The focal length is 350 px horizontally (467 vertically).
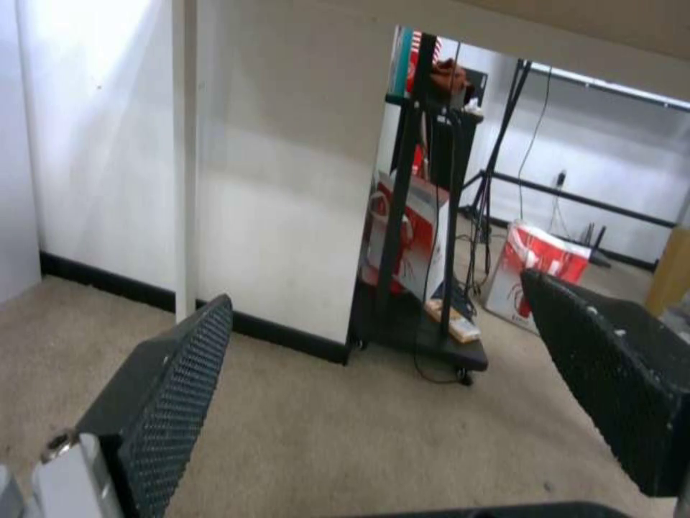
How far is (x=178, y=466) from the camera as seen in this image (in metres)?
0.084

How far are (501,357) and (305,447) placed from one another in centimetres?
78.0

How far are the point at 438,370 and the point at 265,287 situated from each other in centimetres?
54.5

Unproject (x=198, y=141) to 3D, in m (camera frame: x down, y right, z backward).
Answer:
(-0.233, -0.366, -0.857)

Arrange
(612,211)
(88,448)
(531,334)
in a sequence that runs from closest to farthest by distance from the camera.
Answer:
(88,448) < (531,334) < (612,211)

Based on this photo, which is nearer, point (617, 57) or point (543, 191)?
point (617, 57)

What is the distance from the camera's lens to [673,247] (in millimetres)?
1758

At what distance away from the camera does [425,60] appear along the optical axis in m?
0.881

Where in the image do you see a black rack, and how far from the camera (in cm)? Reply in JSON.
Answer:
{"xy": [424, 238], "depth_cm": 103.8}

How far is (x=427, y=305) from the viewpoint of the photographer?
1.167 meters

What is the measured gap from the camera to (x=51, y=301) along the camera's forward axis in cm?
91.0

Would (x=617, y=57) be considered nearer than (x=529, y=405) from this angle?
Yes

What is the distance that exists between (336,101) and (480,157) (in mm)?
2243

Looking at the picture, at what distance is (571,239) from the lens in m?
2.836

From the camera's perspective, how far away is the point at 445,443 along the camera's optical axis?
0.836 m

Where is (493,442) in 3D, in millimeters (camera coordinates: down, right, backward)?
(327, 367, -877)

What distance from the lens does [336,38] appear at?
2.516 feet

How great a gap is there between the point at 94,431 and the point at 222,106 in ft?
2.824
